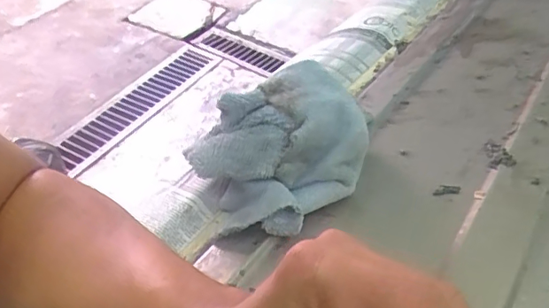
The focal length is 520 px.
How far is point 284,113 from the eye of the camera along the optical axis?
38.0cm

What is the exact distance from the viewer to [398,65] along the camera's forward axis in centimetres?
55.8

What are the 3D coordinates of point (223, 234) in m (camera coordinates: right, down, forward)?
(-0.038, 0.060, 0.389)

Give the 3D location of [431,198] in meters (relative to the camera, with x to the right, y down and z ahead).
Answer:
(0.124, 0.035, 0.410)

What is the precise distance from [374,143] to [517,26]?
29.3cm

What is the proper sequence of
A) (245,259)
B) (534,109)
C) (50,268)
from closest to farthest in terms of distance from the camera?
(50,268) → (245,259) → (534,109)

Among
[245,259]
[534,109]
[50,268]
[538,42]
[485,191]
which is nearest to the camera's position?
[50,268]

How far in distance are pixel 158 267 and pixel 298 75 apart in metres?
0.182

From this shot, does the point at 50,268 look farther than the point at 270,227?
No

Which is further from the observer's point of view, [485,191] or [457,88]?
[457,88]

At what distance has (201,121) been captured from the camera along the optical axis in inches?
112.36

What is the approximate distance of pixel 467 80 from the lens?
537 millimetres

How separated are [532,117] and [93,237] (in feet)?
1.296

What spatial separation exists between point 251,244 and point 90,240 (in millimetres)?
119

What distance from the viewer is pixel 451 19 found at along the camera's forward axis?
63.8cm

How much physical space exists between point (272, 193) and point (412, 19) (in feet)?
1.289

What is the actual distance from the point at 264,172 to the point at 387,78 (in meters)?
0.224

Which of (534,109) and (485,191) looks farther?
(534,109)

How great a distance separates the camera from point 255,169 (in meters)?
0.381

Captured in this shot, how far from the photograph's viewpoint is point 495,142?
0.457m

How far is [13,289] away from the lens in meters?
0.289

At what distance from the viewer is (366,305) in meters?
0.178

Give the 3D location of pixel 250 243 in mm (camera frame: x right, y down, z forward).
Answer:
(-18, 66, 381)
